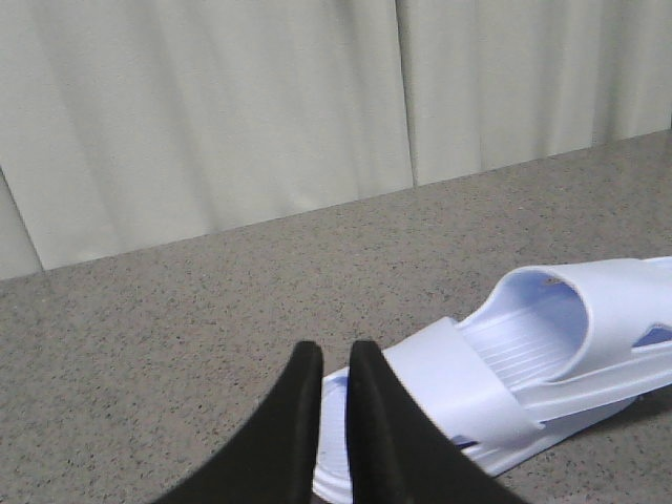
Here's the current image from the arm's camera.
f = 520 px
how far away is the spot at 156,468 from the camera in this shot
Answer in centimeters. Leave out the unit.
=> 33.4
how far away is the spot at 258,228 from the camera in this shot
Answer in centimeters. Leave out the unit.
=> 60.1
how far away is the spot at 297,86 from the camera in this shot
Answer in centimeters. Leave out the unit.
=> 55.5
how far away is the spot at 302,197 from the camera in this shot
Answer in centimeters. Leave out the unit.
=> 61.6
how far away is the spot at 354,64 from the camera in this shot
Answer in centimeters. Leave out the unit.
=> 56.2
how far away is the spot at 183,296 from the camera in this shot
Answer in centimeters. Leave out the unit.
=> 49.8
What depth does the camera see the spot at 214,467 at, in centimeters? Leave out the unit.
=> 6.7
